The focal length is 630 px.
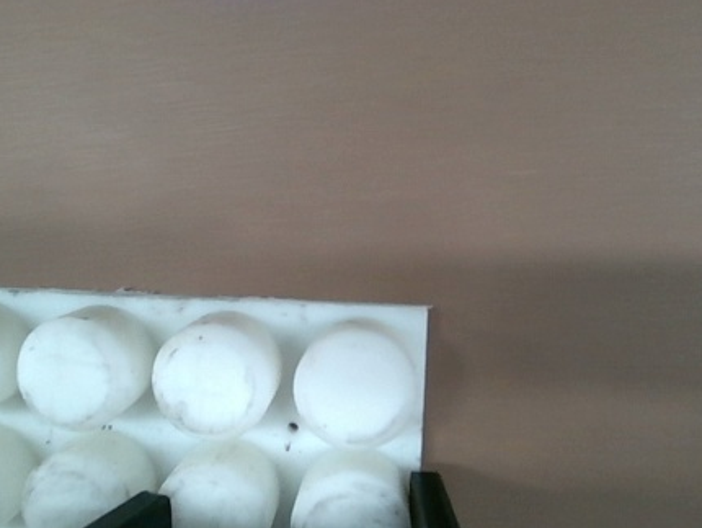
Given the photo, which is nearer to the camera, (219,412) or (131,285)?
(219,412)

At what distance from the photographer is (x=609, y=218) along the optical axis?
15.2 centimetres

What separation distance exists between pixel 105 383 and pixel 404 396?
0.065 m

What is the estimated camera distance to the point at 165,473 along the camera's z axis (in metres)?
0.154

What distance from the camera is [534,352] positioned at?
155 millimetres

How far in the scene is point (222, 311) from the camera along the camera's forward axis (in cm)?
14.8

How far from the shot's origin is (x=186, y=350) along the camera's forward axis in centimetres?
13.3

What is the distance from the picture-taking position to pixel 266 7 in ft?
0.499

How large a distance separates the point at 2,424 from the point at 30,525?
27 mm

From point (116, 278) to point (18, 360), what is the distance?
0.032m

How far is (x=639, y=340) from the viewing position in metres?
0.153

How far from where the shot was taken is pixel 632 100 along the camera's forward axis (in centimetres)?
14.9

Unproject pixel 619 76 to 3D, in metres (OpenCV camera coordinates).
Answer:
(0.062, -0.044, 0.149)

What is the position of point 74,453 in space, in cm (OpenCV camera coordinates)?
(-6.4, 4.4, 14.2)

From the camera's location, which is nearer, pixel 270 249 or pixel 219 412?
pixel 219 412

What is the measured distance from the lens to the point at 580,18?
148mm

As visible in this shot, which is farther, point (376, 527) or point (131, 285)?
point (131, 285)

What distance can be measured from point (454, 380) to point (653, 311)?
0.050 m

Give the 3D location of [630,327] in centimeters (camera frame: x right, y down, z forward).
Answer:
(6.7, 1.5, 15.3)

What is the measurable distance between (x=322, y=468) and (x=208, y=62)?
0.101 metres

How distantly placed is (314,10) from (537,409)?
0.111 metres
